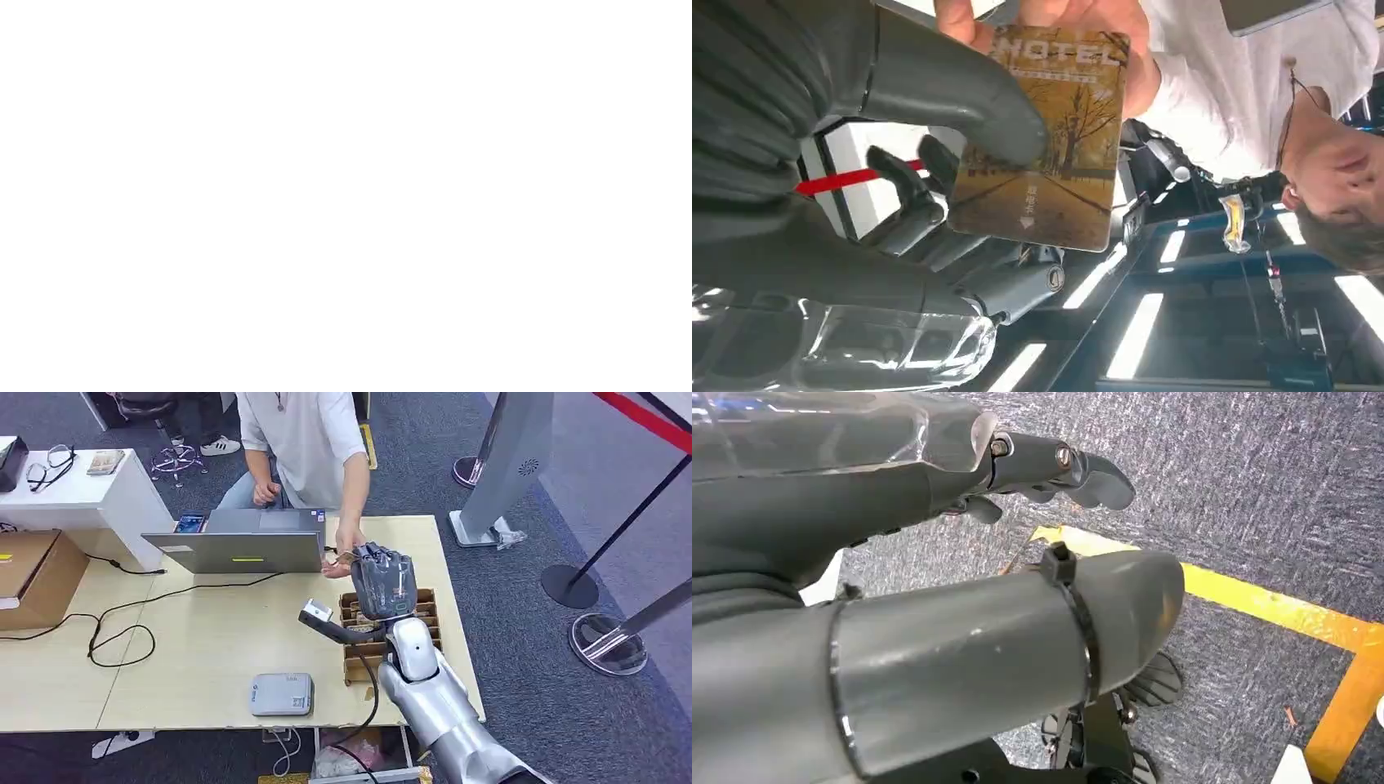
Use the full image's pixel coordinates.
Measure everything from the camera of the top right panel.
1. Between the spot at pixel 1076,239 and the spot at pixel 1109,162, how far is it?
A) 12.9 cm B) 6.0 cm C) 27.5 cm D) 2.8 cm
D
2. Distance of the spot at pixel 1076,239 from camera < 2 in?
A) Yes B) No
B
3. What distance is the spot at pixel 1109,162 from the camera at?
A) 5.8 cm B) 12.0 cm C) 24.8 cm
B
